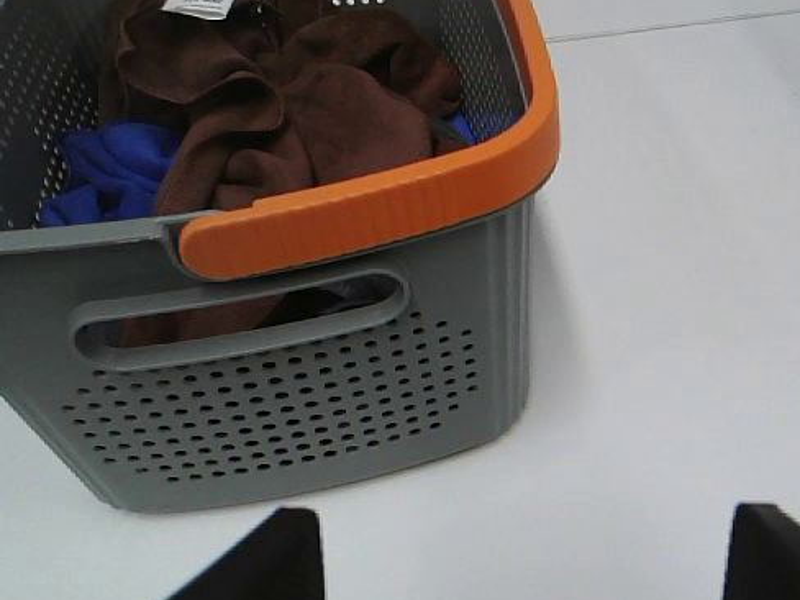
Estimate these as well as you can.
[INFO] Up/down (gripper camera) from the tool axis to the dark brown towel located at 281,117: up
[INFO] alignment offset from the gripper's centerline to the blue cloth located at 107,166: left: 22.4 cm and up: 0.8 cm
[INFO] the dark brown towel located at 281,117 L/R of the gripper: left
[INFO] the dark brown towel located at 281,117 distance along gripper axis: 36.3 cm
